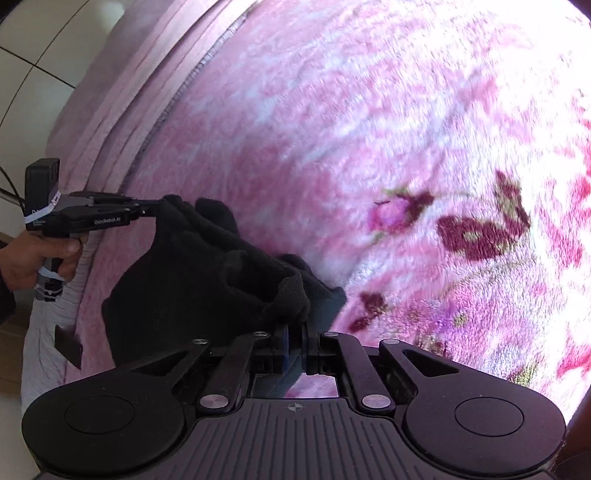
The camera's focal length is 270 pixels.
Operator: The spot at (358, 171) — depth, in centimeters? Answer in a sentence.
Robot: The depth of the spot at (358, 171) is 20.9 centimeters.
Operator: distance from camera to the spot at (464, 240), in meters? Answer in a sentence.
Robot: The depth of the spot at (464, 240) is 0.144 meters.
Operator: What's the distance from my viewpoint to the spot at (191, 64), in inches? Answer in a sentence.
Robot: The camera is separated from the spot at (191, 64) by 22.4 inches.
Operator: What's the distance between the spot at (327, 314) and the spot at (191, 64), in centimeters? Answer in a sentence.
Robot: From the spot at (327, 314) to the spot at (191, 64) it is 69.0 centimeters.
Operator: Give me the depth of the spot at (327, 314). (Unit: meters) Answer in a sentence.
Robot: Seen from the camera, the spot at (327, 314) lies at a depth of 0.164 meters.
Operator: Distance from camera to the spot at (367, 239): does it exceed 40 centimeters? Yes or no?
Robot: No
